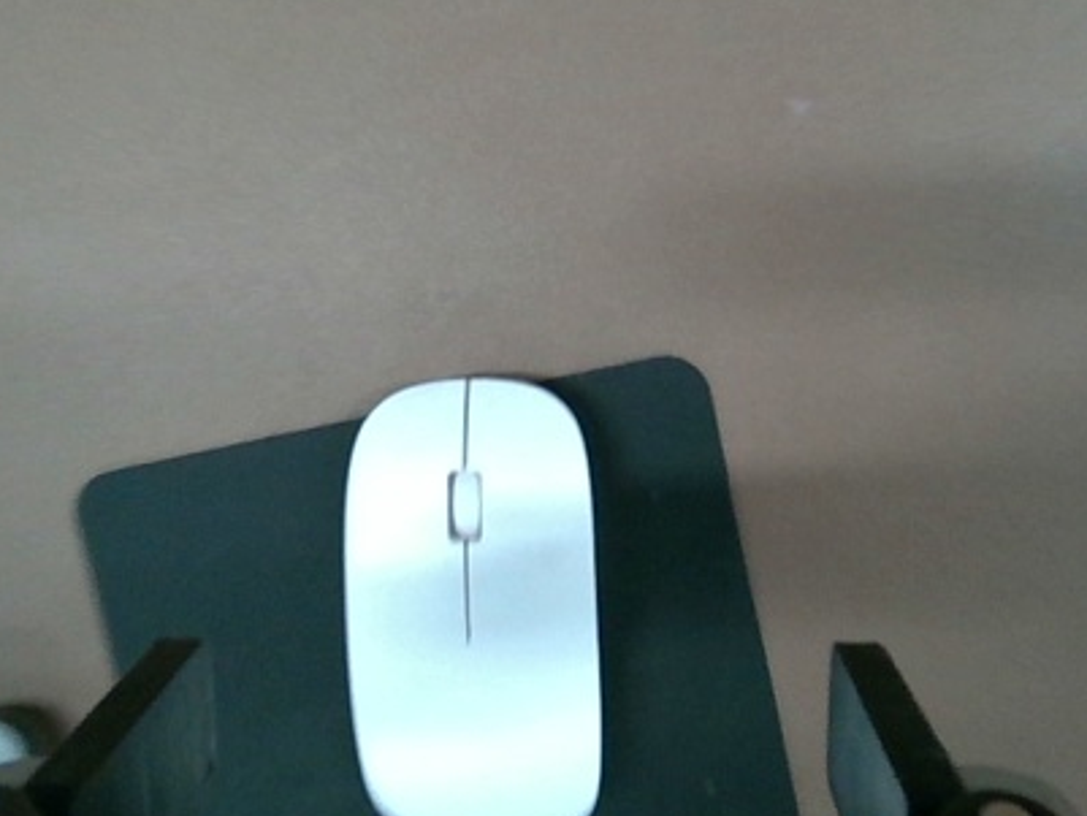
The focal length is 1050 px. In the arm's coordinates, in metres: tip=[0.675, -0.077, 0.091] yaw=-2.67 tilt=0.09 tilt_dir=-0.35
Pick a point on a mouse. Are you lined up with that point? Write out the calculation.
Mouse: at (473, 630)
Where the gripper would land: (560, 572)
Gap right in the picture ≈ -0.020 m
Gap up in the picture ≈ -0.012 m
Picture right, in the arm's axes = (cos(yaw), sin(yaw)) = (cos(-2.67), sin(-2.67)) = (-0.891, -0.454)
Picture up, in the arm's axes = (-sin(yaw), cos(yaw)) = (0.454, -0.891)
Move = gap right × picture right + gap up × picture up = -0.020 × (-0.891, -0.454) + (-0.012) × (0.454, -0.891) = (0.012, 0.020) m
Goal = tip + move = (0.675, -0.077) + (0.012, 0.020) = (0.687, -0.057) m
Length of the move = √(0.012² + 0.020²) = 0.023 m
Lined up (within 0.02 m)? 0.023 ≥ 0.02, so no
